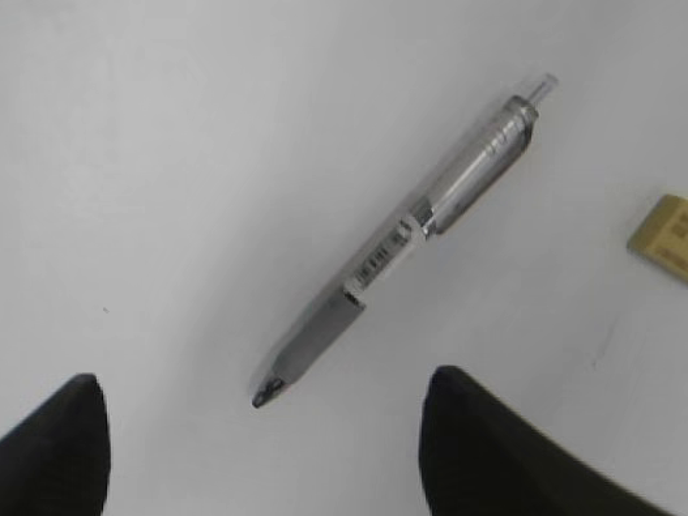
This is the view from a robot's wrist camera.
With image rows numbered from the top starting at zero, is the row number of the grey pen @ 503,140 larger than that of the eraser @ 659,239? no
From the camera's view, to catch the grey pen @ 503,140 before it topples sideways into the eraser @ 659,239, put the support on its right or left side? right
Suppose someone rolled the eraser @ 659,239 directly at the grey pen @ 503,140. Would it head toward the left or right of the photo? left
